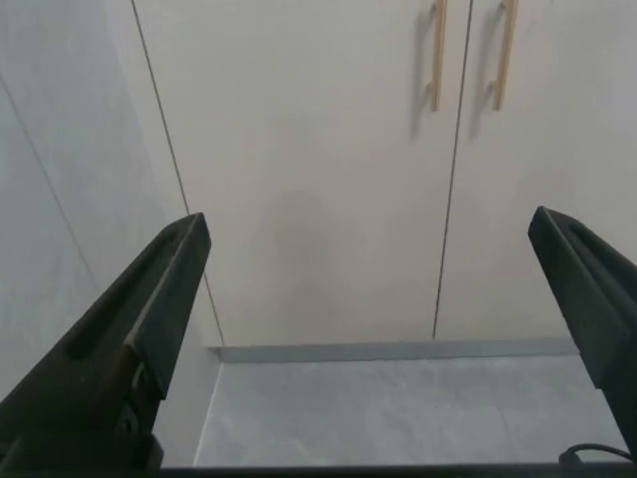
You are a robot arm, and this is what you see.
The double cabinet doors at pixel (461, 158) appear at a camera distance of 60.5 cm.
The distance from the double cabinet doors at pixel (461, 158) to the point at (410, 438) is 50.1 cm.
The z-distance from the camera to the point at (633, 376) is 7.8 cm.
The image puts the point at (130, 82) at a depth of 56.6 cm.
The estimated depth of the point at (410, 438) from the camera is 76.5 cm.
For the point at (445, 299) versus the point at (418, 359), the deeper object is the point at (418, 359).
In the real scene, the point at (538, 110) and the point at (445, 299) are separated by 34.2 cm, point to point.
